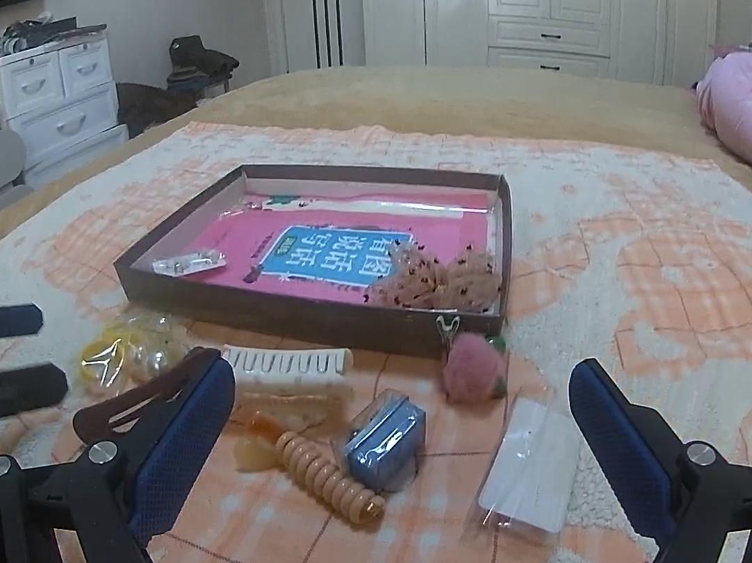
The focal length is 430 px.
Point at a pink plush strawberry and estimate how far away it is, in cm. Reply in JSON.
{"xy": [472, 368], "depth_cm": 21.6}
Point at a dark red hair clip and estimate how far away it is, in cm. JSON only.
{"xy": [127, 408], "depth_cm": 18.5}
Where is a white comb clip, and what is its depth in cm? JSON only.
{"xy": [287, 362], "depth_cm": 21.1}
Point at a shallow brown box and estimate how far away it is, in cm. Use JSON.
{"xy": [295, 318], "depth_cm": 26.6}
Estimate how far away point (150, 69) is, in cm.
196.3
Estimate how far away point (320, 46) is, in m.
3.14
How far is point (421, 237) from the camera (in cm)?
38.6
